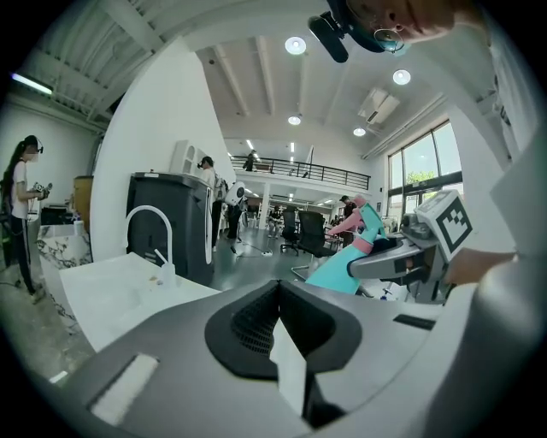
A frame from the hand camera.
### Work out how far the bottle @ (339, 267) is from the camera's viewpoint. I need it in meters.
The estimated depth of the bottle @ (339, 267) from the camera is 0.17 m.

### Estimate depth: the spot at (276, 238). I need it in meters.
The spot at (276, 238) lies at roughly 4.37 m from the camera.

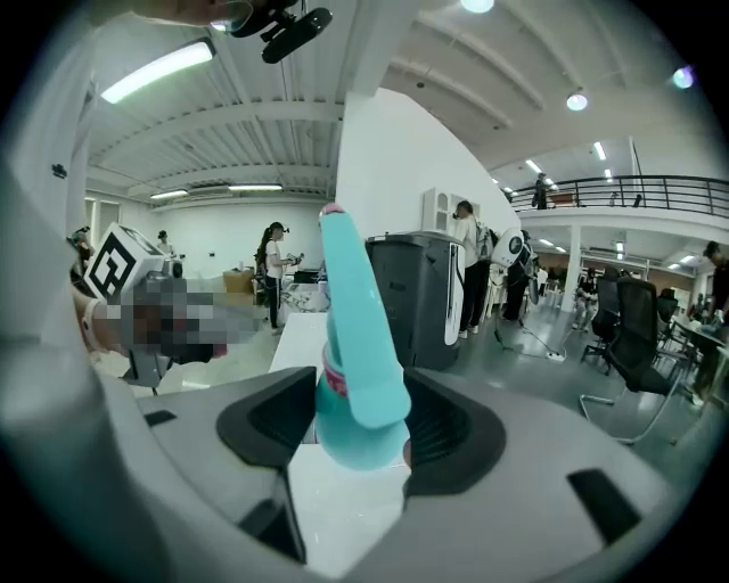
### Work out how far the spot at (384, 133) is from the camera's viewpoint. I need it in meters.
The estimated depth of the spot at (384, 133) from the camera is 1.78 m.

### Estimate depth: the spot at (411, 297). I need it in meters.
The spot at (411, 297) lies at roughly 1.02 m from the camera.

